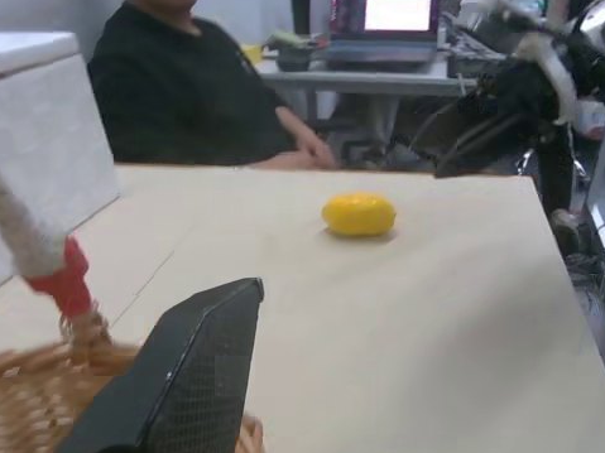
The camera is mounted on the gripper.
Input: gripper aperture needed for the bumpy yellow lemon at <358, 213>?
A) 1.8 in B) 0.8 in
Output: A
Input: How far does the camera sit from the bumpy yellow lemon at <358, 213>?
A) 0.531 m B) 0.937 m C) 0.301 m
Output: A
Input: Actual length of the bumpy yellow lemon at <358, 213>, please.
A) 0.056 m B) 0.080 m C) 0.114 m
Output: B
